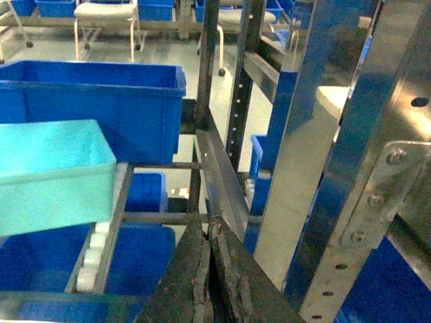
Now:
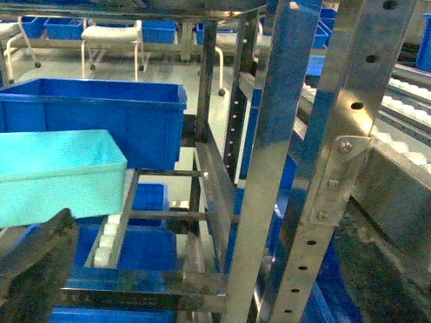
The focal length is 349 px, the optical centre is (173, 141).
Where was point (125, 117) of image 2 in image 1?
[116, 105]
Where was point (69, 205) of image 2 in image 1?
[50, 213]
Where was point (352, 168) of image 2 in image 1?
[403, 181]
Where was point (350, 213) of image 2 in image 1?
[394, 234]
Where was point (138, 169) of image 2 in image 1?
[132, 163]
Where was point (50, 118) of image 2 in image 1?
[32, 107]
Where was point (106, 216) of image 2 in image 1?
[93, 224]
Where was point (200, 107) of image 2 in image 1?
[200, 90]
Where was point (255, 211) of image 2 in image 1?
[276, 238]
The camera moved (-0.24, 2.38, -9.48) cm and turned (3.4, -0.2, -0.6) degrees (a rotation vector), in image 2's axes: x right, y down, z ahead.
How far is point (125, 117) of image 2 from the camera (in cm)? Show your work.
Same point in image 1: (116, 105)
Lens distortion: small
Corrected for the turn = (116, 105) rotated by (-3.4, 0.2, 0.6) degrees = (118, 125)
Shift in y = 125 - 117 = 8 px, too small to triangulate
Estimated depth: about 84.1 cm
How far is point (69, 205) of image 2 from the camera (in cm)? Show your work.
Same point in image 1: (50, 213)
Lens distortion: small
Corrected for the turn = (50, 213) rotated by (-3.4, 0.2, 0.6) degrees = (49, 233)
Shift in y = 233 - 205 = 28 px
Pixels from centre = 233 - 141 = 92 px
Depth = (focal length * move down - pixels from centre * move ahead) / shift = (349 * 2.38 - 92 * (-9.48)) / 28 = (830.62 - (-872.16)) / 28 = 1702.78 / 28 = 60.8 cm
